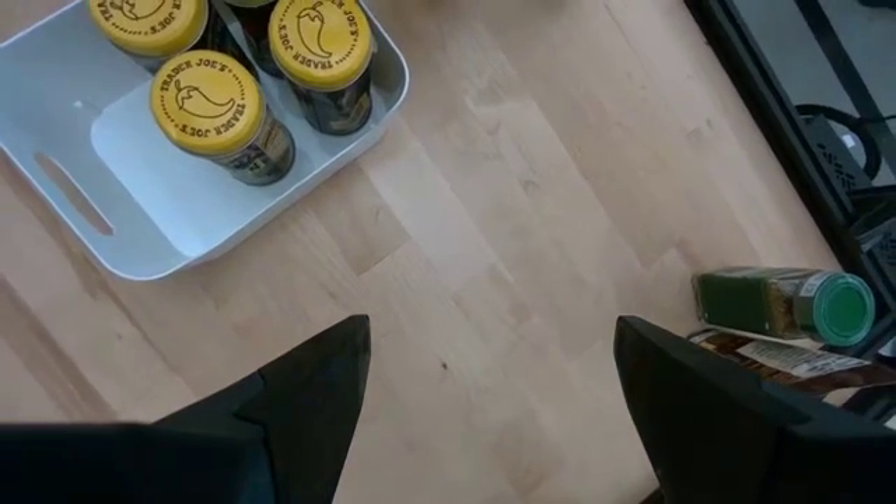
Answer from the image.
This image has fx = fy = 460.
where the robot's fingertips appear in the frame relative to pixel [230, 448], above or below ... above
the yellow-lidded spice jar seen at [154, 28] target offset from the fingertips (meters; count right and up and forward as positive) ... -0.147, 0.081, 0.134
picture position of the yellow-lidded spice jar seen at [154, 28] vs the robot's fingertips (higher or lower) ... higher
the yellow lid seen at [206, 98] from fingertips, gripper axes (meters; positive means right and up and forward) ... -0.125, 0.050, 0.126
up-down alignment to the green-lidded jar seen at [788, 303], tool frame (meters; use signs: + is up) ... -0.074
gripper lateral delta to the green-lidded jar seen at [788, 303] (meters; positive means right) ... 0.206
